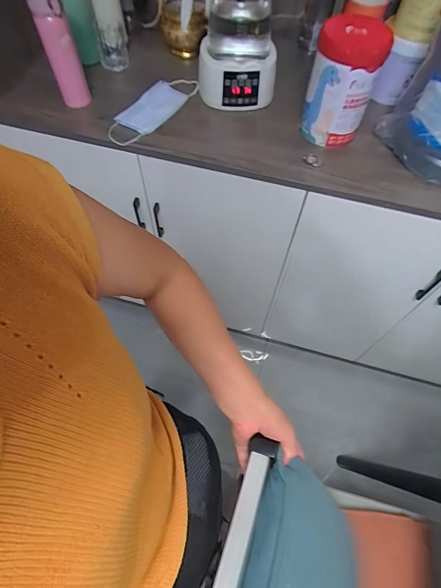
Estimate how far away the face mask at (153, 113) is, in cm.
80.1
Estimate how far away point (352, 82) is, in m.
0.644
